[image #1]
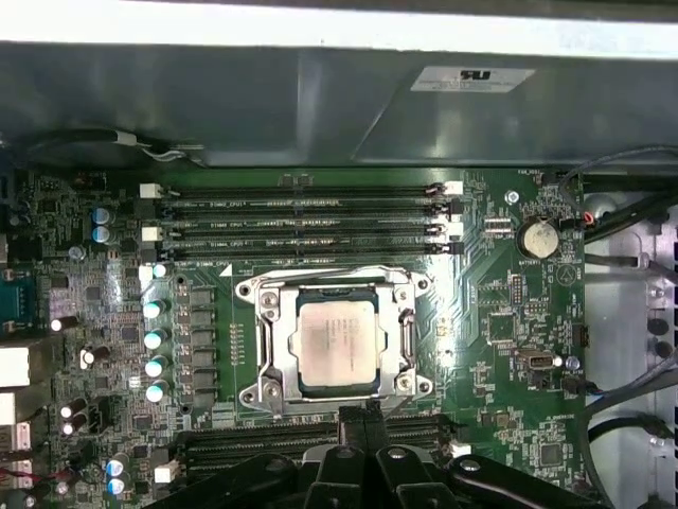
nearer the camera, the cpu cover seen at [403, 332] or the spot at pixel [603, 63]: the spot at pixel [603, 63]
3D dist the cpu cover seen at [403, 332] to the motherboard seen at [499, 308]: 58 millimeters
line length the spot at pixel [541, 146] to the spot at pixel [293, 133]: 114 millimeters
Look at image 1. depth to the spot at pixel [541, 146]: 191 millimeters
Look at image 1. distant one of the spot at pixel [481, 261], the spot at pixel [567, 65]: the spot at pixel [481, 261]
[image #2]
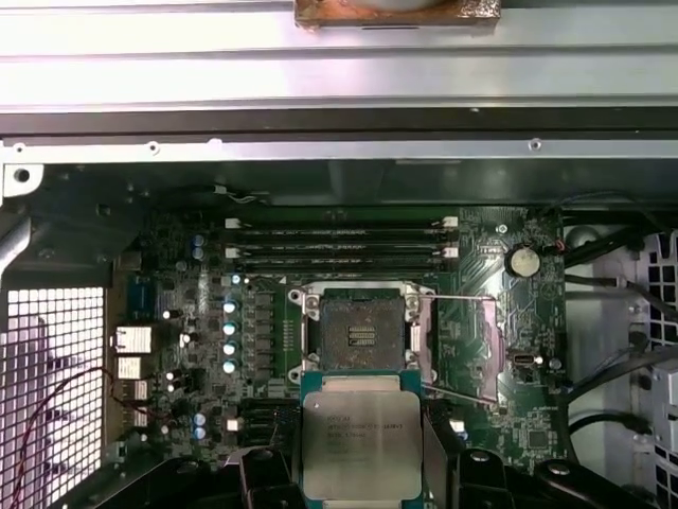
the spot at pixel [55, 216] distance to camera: 181 millimeters
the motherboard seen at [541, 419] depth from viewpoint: 290 millimeters
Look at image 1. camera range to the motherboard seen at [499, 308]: 233 millimeters
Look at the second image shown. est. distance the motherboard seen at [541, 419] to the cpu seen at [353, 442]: 202 millimeters
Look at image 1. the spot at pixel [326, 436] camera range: 217 millimeters
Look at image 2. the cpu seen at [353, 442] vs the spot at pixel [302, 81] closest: the cpu seen at [353, 442]
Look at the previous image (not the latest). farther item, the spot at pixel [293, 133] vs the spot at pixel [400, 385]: the spot at pixel [400, 385]
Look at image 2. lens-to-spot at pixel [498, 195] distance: 266 millimeters
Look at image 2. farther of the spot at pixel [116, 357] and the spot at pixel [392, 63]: the spot at pixel [392, 63]
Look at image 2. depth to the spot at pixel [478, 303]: 295 millimeters
